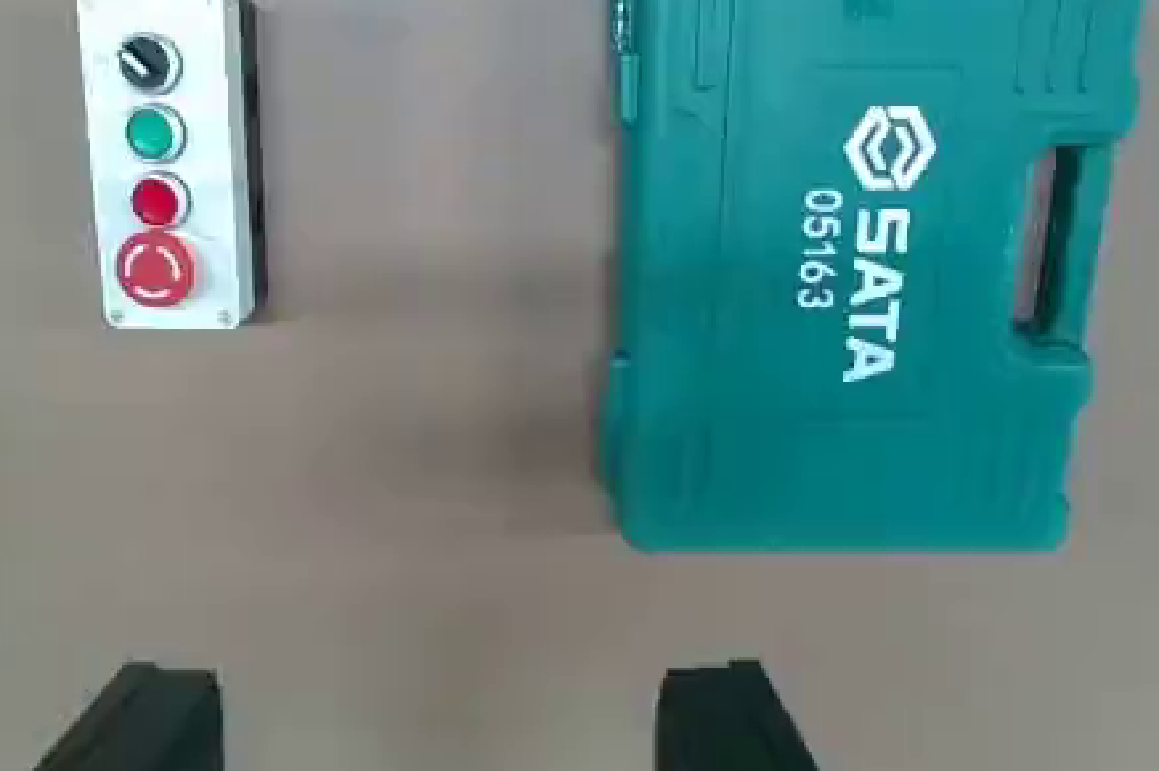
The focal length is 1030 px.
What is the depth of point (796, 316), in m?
0.53
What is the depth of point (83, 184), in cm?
58.3
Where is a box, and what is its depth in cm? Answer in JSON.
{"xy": [171, 160], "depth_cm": 50.7}
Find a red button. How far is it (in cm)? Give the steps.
Pixel: (155, 268)
Opposite edges: (118, 267), (197, 267)
Span in the image = 197 - 118 = 79 px
True span ~ 3.8 cm
Distance = focal length * true span / span in the image = 1030 * 3.8 / 79 = 49.5 cm
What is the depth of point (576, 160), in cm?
57.7
